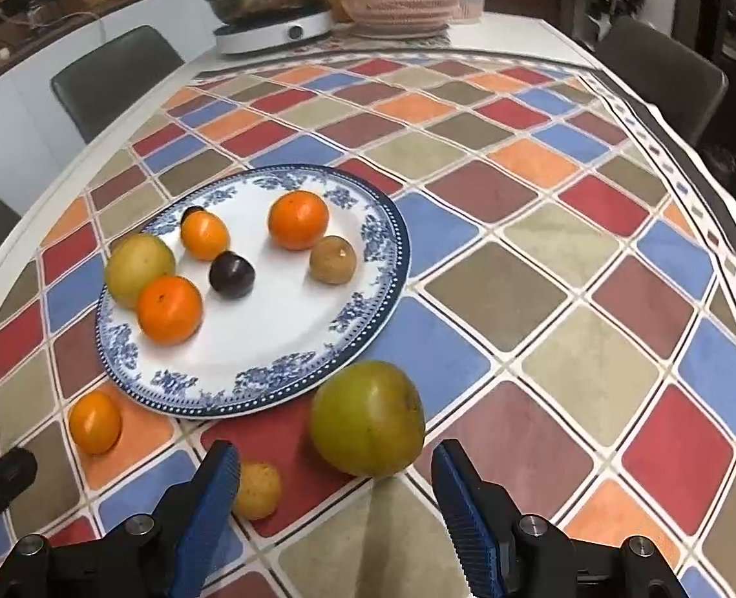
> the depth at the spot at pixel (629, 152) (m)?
The spot at pixel (629, 152) sits about 0.341m away.
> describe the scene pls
A gripper is over a table covered in a multicolored diamond pattern, with fruit on and around a patterned plate. The fruit is a mix of orange, green, brown and dark purple pieces. Chairs stand around the table, and a few items sit at its far end.
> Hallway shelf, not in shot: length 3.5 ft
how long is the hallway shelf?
The hallway shelf is 3.5 ft long.
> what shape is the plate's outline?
Round, with a smooth rim
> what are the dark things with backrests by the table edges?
Those are chairs.
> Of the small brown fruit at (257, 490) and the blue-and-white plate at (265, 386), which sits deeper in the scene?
The more distant is the blue-and-white plate.
